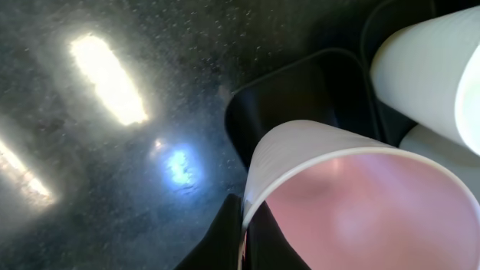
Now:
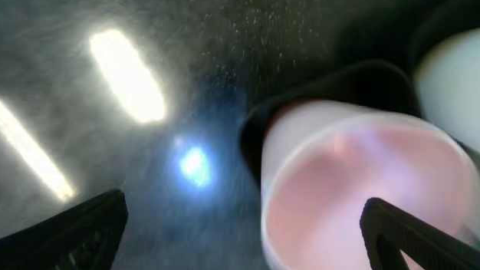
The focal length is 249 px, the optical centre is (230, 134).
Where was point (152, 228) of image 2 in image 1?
[147, 211]
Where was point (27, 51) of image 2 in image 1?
[26, 48]
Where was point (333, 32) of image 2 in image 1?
[302, 27]
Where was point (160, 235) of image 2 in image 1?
[155, 216]
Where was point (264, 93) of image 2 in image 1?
[245, 81]
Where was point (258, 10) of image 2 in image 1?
[237, 8]
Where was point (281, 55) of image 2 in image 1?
[258, 48]
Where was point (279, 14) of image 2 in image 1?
[255, 12]
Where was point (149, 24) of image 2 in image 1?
[141, 22]
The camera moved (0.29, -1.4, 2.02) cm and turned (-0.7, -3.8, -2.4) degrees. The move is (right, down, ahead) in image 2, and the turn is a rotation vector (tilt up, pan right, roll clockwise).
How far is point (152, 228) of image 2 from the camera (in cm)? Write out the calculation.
In image 1: (147, 211)
Lens distortion: small
Without the rotation = (147, 211) rotated by (0.7, 3.8, 2.4) degrees = (162, 203)
Shift in y = 203 - 228 = -25 px
Pixels from centre = 203 - 134 = 69 px
Depth = (focal length * move down - pixels from centre * move ahead) / shift = (249 * (-1.4) - 69 * 2.02) / (-25) = (-348.6 - 139.38) / (-25) = -487.98 / (-25) = 19.5 cm
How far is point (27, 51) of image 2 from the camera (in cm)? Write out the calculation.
In image 1: (26, 48)
Lens distortion: small
Without the rotation = (26, 48) rotated by (0.7, 3.8, 2.4) degrees = (55, 41)
Shift in x = 55 - 27 = 28 px
Pixels from centre = 55 - 230 = -175 px
Depth = (focal length * move right - pixels from centre * move ahead) / shift = (249 * 0.29 - (-175) * 2.02) / 28 = (72.21 - (-353.5)) / 28 = 425.71 / 28 = 15.2 cm
